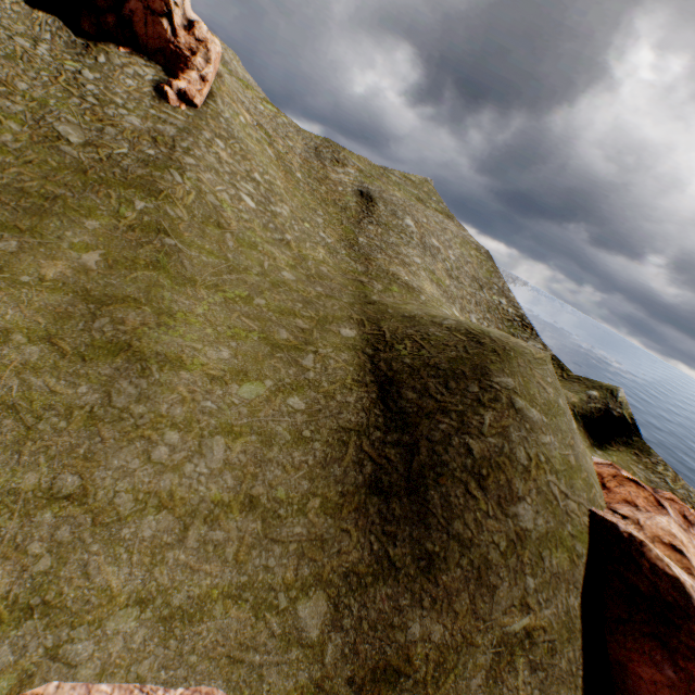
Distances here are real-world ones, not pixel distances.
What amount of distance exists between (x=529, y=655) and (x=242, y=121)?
4785cm

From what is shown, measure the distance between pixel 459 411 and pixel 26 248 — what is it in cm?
2329

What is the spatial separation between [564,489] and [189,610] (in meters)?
18.7

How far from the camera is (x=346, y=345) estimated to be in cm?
2272

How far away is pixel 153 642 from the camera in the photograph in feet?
36.9

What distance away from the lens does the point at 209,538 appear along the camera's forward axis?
13562mm

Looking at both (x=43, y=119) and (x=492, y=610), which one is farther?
(x=43, y=119)

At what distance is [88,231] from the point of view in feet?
62.8

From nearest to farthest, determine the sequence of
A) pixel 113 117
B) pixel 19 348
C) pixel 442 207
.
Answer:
pixel 19 348
pixel 113 117
pixel 442 207

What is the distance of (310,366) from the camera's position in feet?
68.1

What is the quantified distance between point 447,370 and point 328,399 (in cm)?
733

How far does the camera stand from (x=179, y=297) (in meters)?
19.4

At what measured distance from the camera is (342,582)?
563 inches

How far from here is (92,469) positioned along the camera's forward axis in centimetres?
1293

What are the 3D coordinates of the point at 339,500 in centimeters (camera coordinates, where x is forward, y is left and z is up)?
(1616, 38, -709)

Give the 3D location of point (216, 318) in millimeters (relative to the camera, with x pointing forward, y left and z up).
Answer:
(19812, 7461, 1641)

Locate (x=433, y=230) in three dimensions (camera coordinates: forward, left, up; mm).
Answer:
(49656, -12336, 16681)

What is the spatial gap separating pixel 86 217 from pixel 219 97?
24.3 meters

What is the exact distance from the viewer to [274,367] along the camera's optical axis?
19609 mm

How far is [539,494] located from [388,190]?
158 feet

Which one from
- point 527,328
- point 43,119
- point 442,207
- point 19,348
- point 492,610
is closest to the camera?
point 19,348

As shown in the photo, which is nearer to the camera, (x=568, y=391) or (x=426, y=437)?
(x=426, y=437)

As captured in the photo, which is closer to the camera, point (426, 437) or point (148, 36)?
point (426, 437)
